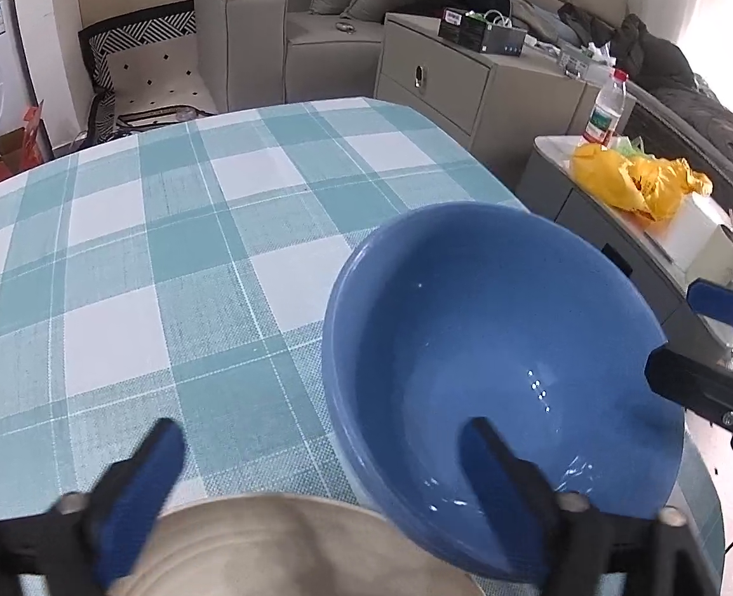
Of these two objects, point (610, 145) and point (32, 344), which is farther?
point (610, 145)

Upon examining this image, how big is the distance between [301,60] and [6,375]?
3.827 feet

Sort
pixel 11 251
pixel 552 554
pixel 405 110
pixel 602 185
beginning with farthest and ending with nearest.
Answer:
1. pixel 602 185
2. pixel 405 110
3. pixel 11 251
4. pixel 552 554

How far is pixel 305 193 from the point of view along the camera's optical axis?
340mm

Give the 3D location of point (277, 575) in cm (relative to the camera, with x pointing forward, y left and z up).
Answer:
(14.8, 3.9, -13.3)

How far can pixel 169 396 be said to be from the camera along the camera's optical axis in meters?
0.204

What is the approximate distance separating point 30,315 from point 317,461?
24.3 centimetres

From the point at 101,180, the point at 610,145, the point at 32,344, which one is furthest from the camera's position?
the point at 610,145

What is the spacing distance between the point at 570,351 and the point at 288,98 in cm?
121.2

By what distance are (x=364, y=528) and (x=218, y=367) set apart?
0.429ft

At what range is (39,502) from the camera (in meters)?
0.141

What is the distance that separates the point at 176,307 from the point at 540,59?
1.036m

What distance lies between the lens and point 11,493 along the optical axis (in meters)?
0.137

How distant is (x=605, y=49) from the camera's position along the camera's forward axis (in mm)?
779

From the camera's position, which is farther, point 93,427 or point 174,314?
point 174,314

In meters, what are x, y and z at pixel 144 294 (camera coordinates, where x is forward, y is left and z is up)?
(0.246, 0.158, 0.004)

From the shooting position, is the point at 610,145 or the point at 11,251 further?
the point at 610,145

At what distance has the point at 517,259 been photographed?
202 millimetres

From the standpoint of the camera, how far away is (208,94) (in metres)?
1.432

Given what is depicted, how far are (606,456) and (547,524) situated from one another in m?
0.131

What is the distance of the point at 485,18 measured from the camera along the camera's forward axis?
70.4cm

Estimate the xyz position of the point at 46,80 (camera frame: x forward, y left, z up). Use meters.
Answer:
(0.800, 1.014, 0.745)

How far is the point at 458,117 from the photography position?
2.630 feet
